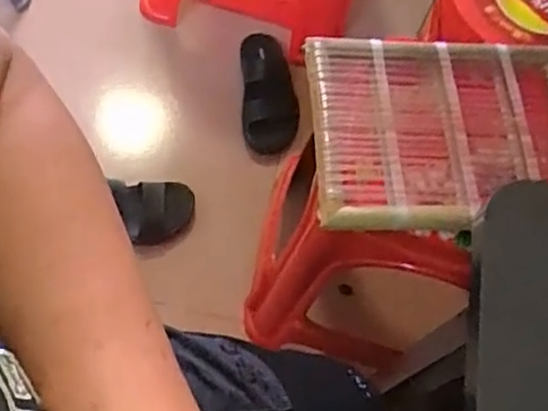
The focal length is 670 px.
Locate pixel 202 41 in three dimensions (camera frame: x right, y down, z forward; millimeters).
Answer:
(-135, -312, 1263)

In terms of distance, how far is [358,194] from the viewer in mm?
695

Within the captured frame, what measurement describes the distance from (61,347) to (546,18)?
3.010 ft

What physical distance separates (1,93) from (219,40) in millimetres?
1014

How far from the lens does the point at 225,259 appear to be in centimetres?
119.2

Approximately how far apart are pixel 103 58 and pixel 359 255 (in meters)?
0.694

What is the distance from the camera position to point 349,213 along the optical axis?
669 millimetres

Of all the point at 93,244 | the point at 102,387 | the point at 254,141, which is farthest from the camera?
the point at 254,141

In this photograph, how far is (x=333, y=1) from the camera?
4.189 ft

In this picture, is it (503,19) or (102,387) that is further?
(503,19)

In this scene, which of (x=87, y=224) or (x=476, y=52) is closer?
(x=87, y=224)

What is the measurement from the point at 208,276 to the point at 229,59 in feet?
1.329

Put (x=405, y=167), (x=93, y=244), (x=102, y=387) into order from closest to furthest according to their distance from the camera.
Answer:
(x=102, y=387), (x=93, y=244), (x=405, y=167)

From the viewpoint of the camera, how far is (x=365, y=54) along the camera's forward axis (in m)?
0.756

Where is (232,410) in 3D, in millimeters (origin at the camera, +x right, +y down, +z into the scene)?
(-30, 146, 484)

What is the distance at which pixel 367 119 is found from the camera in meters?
0.717

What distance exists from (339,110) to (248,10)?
0.599 m

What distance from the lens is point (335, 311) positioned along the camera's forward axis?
1.142 metres

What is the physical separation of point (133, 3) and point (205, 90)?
0.749 ft

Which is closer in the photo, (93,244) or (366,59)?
(93,244)

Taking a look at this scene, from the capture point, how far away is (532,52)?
0.786m

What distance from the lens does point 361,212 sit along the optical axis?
2.203 ft

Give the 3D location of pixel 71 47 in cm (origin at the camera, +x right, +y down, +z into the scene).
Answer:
(-37.5, -29.2, 121.8)
